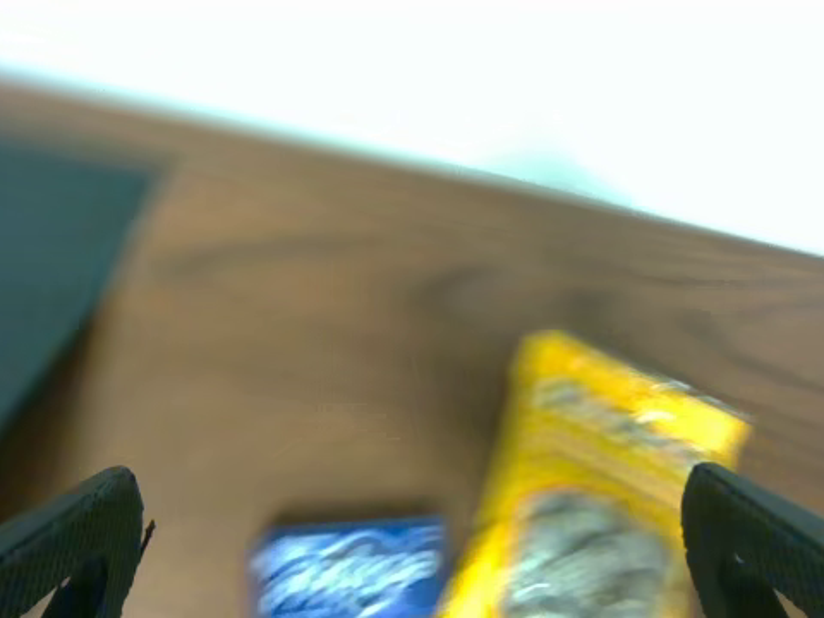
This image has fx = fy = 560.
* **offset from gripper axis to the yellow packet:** right by 7.4 centimetres, down by 12.7 centimetres
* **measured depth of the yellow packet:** 24.1 centimetres
